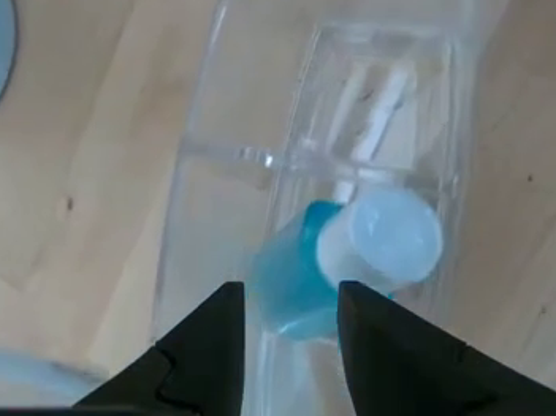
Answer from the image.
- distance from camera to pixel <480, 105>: 181 mm
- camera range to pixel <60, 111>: 234 mm
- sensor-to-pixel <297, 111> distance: 200 mm
